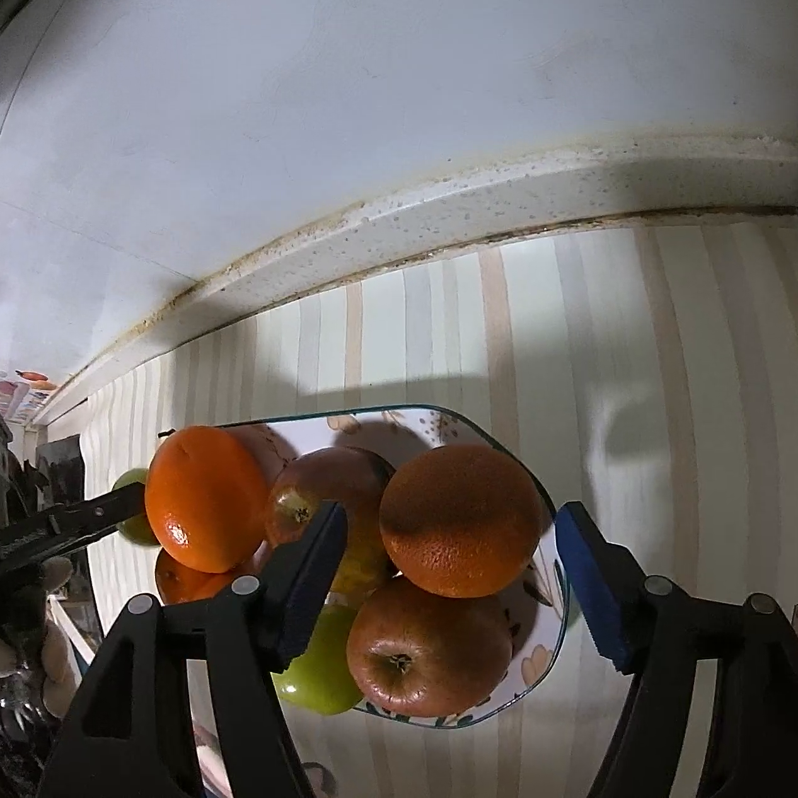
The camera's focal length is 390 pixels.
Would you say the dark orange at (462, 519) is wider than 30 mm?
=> yes
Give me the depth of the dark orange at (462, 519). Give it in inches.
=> The camera is 4.3 in from the dark orange at (462, 519).
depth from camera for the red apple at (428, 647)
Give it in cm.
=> It's 10.9 cm away.
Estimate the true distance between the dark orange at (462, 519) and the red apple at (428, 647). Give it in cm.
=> Around 4.7 cm.
